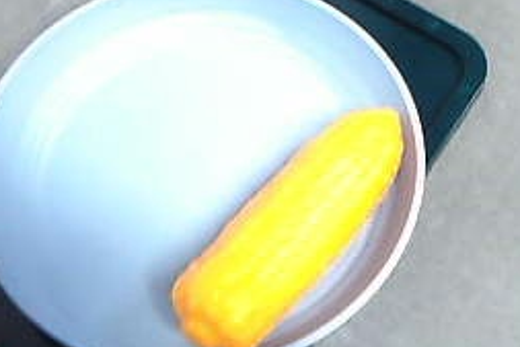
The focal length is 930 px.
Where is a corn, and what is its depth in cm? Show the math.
Position in the image: (278, 245)
Edge pixels: (192, 339), (397, 115)
Apparent size = sqrt((397 - 192)^2 + (339 - 115)^2) = 304 px
Real size ≈ 14.0 cm
Depth = focal length * real size / apparent size = 930 * 14.0 / 304 = 42.8 cm
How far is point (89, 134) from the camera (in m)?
0.46
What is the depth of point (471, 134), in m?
0.47
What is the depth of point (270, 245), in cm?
39.6
